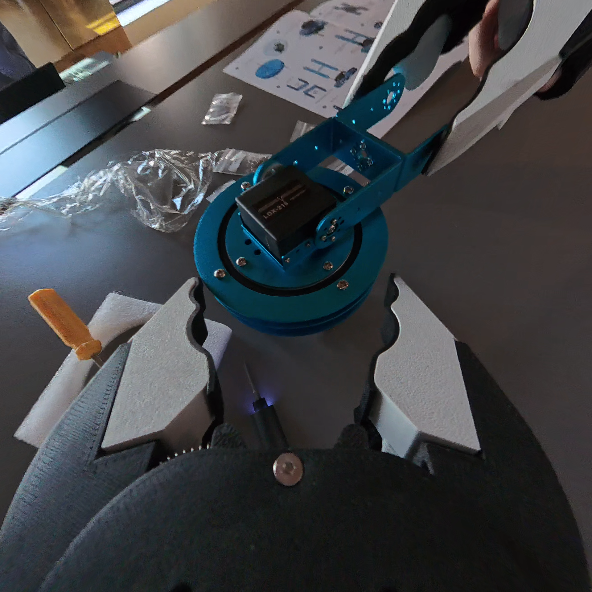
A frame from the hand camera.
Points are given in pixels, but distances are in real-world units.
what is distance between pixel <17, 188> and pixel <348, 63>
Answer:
46.7 cm
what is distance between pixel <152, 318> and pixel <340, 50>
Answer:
47.7 cm
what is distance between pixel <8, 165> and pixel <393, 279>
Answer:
49.8 cm
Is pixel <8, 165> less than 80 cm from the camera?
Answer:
Yes
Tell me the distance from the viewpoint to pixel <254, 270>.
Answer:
14.5 cm
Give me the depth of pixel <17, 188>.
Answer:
30.5 cm
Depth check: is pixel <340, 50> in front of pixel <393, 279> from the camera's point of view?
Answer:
No
